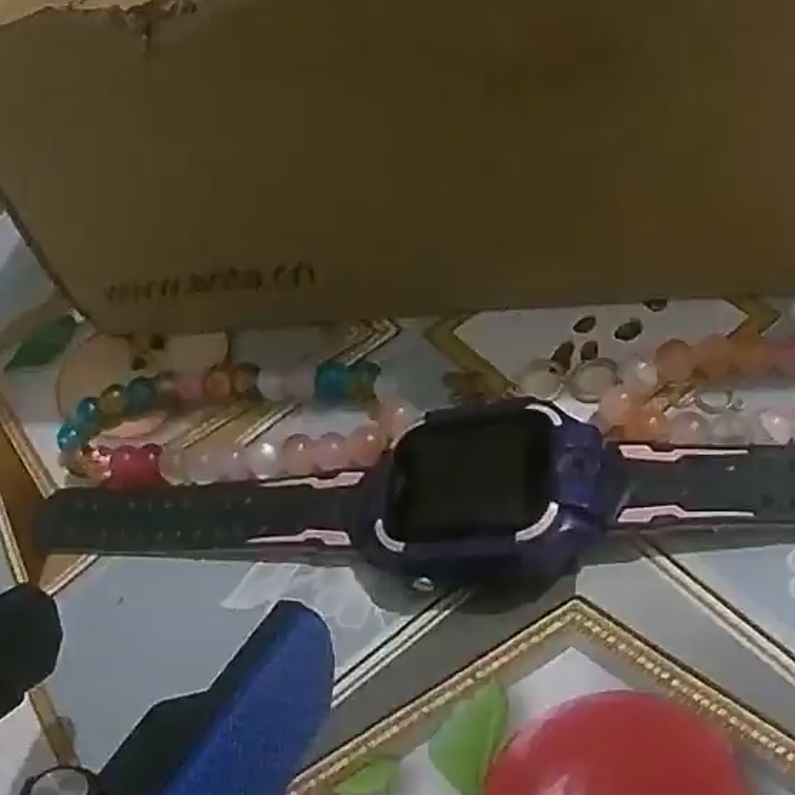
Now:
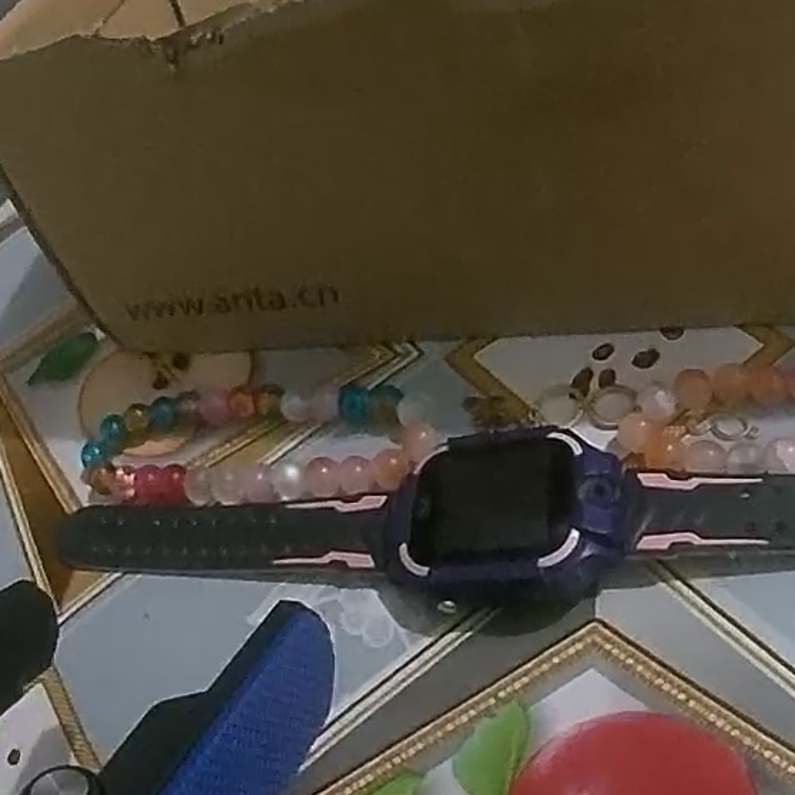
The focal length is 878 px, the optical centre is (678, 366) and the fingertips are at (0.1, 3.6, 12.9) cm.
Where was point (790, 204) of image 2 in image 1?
[773, 169]
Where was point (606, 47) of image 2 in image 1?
[581, 6]
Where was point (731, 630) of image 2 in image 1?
[716, 606]
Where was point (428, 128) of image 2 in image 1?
[402, 94]
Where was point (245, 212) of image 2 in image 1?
[219, 186]
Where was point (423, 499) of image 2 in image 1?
[399, 475]
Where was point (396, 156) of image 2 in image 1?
[370, 123]
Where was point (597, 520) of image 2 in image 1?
[577, 494]
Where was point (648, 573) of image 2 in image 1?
[629, 548]
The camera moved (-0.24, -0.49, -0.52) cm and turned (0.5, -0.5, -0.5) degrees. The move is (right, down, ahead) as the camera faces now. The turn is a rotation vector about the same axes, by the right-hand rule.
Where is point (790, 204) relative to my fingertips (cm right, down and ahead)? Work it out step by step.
Match in image 1: (773, 169)
Lens distortion: small
Without the rotation = (773, 169) rotated by (-0.5, 0.5, 0.5) degrees = (782, 178)
Parallax in y = 178 - 204 = -26 px
Pixels from centre = 178 - 366 = -188 px
Depth = (focal length * move down - pixels from centre * move ahead) / parallax = (878 * (-0.49) - (-188) * (-0.52)) / (-26) = (-430.22 - 97.76) / (-26) = -527.98 / (-26) = 20.3 cm
Right of the camera = (x - centre x) * depth / focal length = (790 - 678) * 20.3 / 878 = 2.6 cm
Down from the camera = (y - centre y) * depth / focal length = (204 - 366) * 20.3 / 878 = -3.7 cm
From the fingertips = (right, down, depth) - fingertips = (2.6, -3.7, 20.3) - (0.1, 3.6, 12.9) = (2.5, -7.3, 7.4) cm
Between the fingers? no
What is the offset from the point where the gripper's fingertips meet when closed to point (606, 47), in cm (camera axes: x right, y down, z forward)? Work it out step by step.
Match in image 1: (581, 6)
Lens distortion: too large to triangulate
Estimated depth ~ 17.0 cm
Right of the camera ~ -1.5 cm
Down from the camera ~ -6.5 cm
From the fingertips = (right, down, depth) - fingertips = (-1.5, -6.5, 17.0) - (0.1, 3.6, 12.9) = (-1.6, -10.1, 4.1) cm
Between the fingers? no
